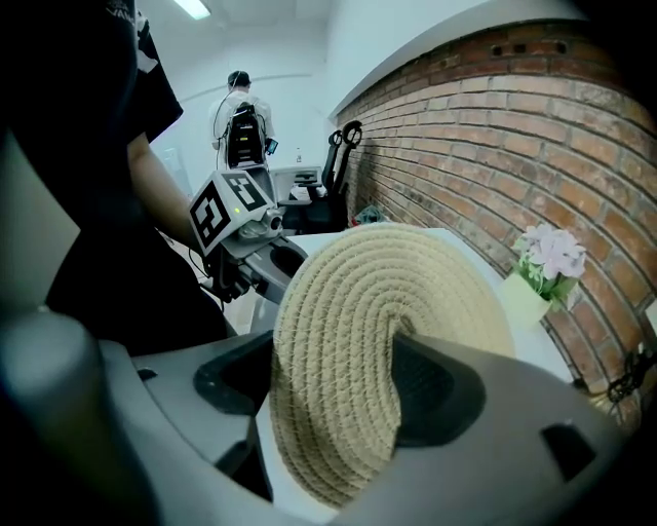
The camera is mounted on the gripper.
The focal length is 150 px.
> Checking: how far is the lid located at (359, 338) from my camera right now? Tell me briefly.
The estimated depth of the lid located at (359, 338) from the camera is 87 mm.
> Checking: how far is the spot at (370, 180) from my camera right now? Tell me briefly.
The estimated depth of the spot at (370, 180) from the camera is 1117 mm.
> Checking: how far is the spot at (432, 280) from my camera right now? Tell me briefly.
The estimated depth of the spot at (432, 280) from the camera is 93 mm.
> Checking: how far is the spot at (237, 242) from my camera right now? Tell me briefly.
The estimated depth of the spot at (237, 242) from the camera is 151 mm.
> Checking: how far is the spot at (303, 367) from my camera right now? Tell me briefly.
The estimated depth of the spot at (303, 367) from the camera is 76 mm.
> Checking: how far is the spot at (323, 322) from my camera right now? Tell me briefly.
The estimated depth of the spot at (323, 322) from the camera is 85 mm.
